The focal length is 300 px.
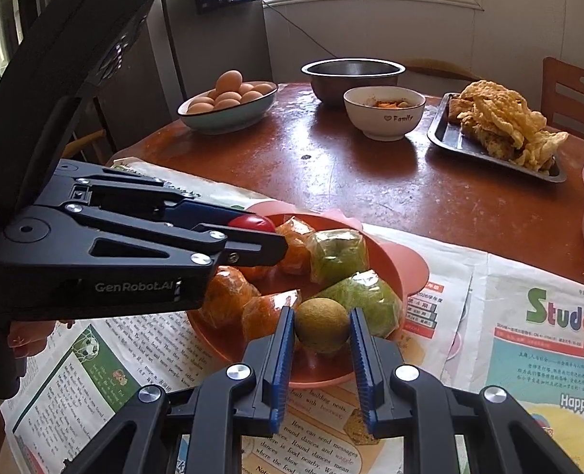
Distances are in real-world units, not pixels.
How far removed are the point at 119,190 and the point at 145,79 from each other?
86.1cm

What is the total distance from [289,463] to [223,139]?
17.42 inches

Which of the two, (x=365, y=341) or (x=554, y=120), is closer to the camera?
(x=365, y=341)

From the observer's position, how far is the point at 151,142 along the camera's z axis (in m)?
0.51

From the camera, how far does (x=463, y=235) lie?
0.23 m

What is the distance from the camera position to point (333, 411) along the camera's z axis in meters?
0.15

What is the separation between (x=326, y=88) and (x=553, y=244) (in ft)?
1.34

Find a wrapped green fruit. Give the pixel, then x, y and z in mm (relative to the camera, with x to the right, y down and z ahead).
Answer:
(366, 295), at (39, 31, 150)

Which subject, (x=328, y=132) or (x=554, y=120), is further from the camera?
(x=554, y=120)

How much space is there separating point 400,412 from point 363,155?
33.6cm

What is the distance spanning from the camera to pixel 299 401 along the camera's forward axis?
0.16m

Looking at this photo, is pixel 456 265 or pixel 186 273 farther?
pixel 456 265

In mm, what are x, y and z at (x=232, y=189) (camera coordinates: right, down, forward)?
(-67, -53, 319)

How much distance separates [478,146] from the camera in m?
0.34

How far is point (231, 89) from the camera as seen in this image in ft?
1.58

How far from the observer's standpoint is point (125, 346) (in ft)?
0.65

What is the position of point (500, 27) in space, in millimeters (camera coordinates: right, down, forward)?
(750, -810, 681)

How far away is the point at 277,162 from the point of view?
0.37 metres

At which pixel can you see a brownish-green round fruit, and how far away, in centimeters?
[321,325], 10.9 centimeters
